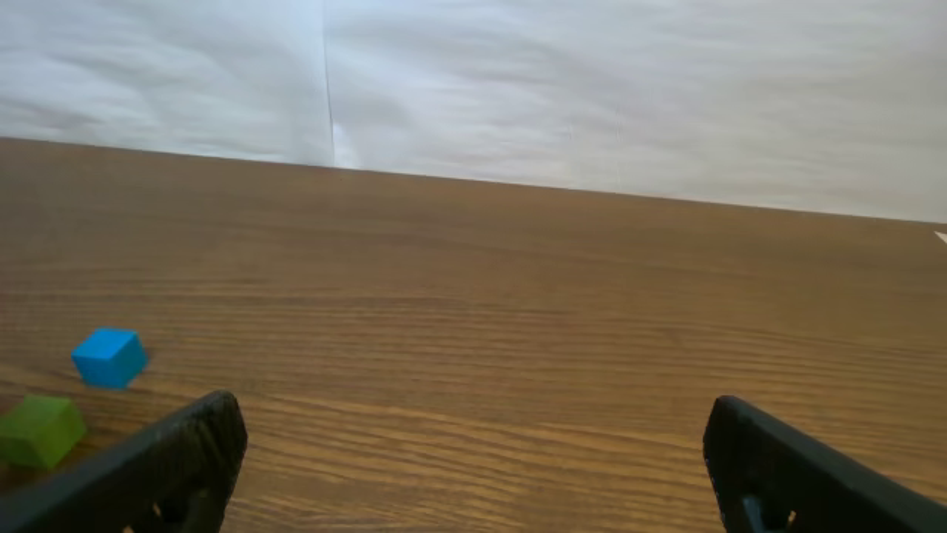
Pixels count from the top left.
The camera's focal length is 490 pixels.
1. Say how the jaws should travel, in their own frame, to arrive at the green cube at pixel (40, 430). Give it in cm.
Left 22.9cm, then down 12.0cm, then forward 10.6cm.
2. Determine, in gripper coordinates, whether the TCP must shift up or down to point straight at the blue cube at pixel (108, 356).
Down.
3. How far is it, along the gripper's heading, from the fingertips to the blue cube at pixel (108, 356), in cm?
16.2cm.
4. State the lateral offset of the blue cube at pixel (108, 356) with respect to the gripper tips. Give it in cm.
Left 23.0cm.
